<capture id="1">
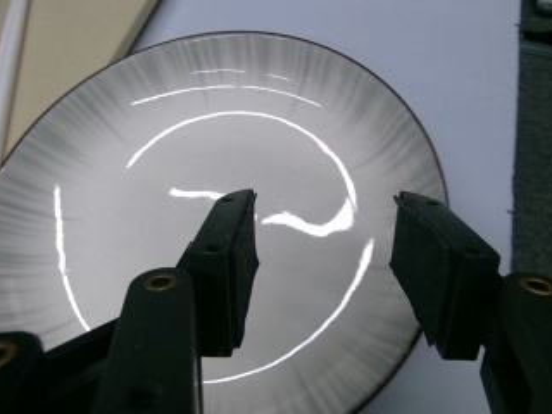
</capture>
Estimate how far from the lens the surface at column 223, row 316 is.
roughly 8.0 cm
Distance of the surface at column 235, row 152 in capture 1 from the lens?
roughly 21.5 cm
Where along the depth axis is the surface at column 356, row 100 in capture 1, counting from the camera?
roughly 20.1 cm
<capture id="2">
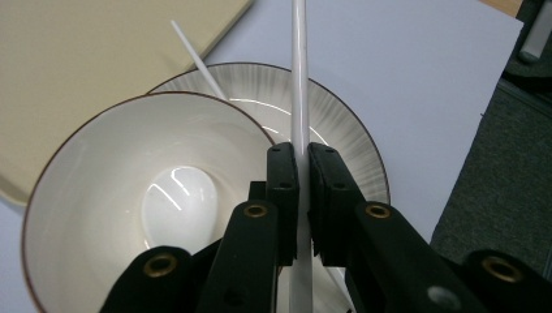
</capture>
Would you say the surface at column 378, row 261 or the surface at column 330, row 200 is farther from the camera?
the surface at column 330, row 200
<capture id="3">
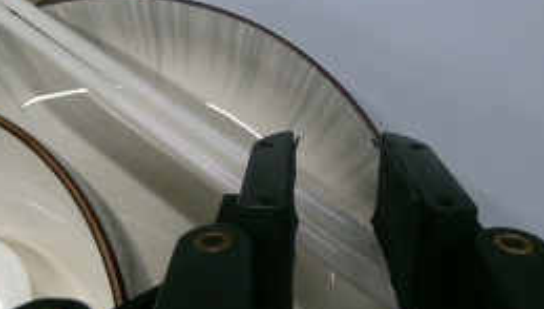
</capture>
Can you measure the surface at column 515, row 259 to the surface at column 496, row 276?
roughly 0.6 cm
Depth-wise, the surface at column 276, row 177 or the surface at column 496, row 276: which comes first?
the surface at column 496, row 276
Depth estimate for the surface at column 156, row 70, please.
roughly 20.1 cm
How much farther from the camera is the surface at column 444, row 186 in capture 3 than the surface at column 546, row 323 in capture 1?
2.1 cm
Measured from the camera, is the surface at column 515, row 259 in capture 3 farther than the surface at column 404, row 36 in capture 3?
no
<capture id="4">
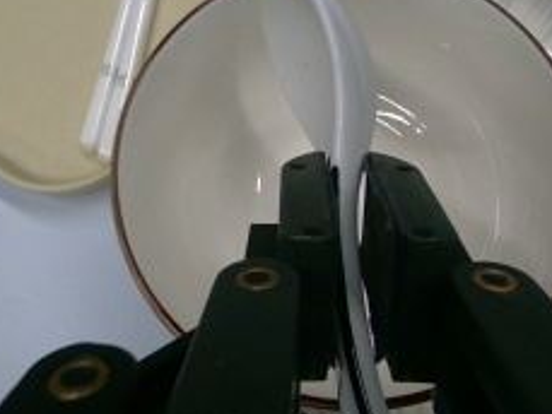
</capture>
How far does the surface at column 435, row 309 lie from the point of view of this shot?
roughly 8.2 cm
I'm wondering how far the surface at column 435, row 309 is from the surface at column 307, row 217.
roughly 2.6 cm
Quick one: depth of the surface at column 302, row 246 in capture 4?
roughly 8.4 cm
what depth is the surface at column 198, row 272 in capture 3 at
roughly 6.6 cm
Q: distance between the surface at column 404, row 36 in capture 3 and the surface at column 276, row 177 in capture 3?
roughly 14.0 cm
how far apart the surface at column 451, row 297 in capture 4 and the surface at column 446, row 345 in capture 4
roughly 0.9 cm
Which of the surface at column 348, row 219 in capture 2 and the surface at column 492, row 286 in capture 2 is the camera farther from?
the surface at column 348, row 219 in capture 2
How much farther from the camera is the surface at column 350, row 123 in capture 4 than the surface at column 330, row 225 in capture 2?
5.2 cm
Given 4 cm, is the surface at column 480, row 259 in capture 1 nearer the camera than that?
no
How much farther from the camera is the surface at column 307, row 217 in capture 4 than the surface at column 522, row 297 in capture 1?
2.3 cm
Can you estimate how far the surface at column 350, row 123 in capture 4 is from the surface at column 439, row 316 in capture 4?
roughly 6.9 cm
